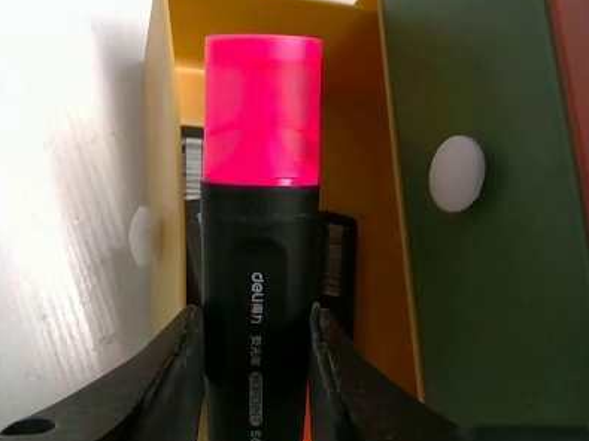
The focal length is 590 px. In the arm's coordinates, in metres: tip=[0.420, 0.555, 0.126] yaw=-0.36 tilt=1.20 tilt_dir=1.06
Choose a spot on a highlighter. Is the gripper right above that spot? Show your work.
Highlighter: pixel (263, 78)
Spot straight below the gripper: (257, 322)
Offset right in the image ≈ -0.013 m
Offset up in the image ≈ 0.045 m
Image right, in the arm's axes = (cos(yaw), sin(yaw)) = (cos(-0.36), sin(-0.36)) = (0.936, -0.352)
Image up, in the arm's axes = (-sin(yaw), cos(yaw)) = (0.352, 0.936)
Move = offset right × image right + offset up × image up = -0.013 × (0.936, -0.352) + 0.045 × (0.352, 0.936) = (0.004, 0.047) m
Goal = tip + move = (0.420, 0.555) + (0.004, 0.047) = (0.424, 0.602) m
Length of the move = √(0.004² + 0.047²) = 0.047 m
Lined up (within 0.02 m)? 0.047 ≥ 0.02, so no
